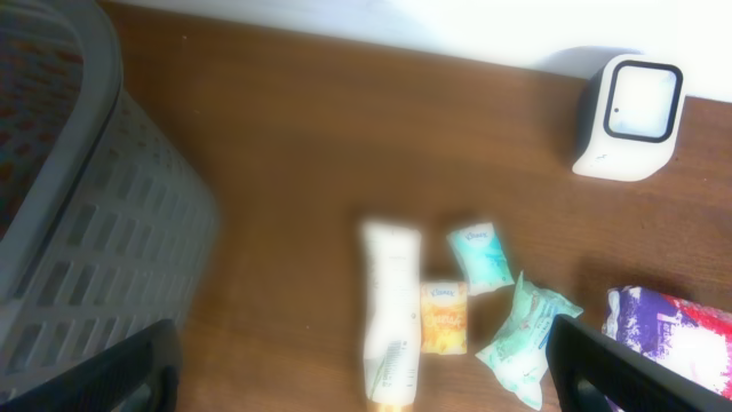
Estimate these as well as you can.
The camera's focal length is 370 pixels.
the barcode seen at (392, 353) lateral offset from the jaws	Right 2.7 centimetres.
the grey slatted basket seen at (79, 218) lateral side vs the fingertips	Left.
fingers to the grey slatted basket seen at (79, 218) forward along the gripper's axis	11.7 centimetres.
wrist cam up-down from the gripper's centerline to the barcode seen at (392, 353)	Down 22.8 centimetres.
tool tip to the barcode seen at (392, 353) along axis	20.3 centimetres.
